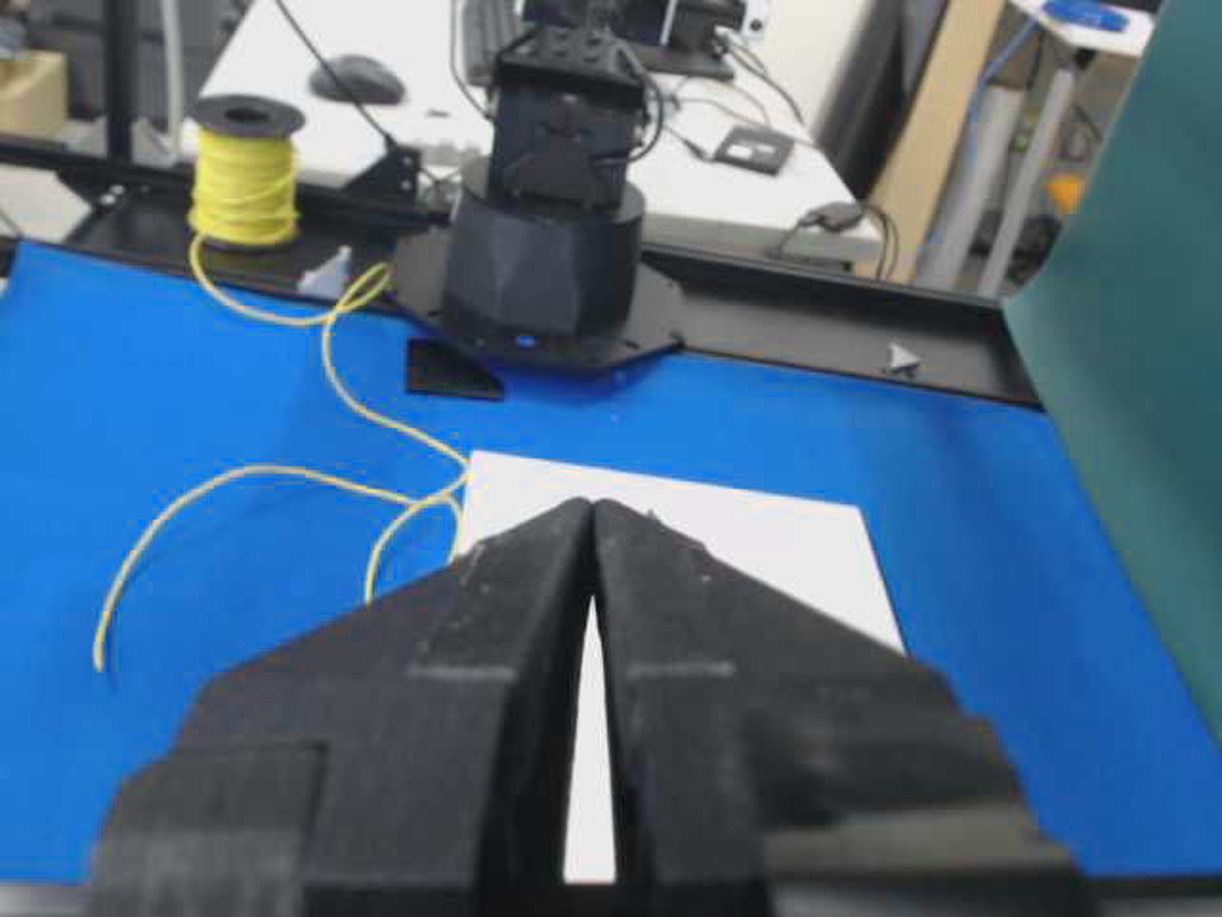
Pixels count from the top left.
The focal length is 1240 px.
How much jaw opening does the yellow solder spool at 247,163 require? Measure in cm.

~6.4 cm.

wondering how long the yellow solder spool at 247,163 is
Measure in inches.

~3.9 in.

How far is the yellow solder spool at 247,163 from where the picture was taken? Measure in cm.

~79.9 cm.

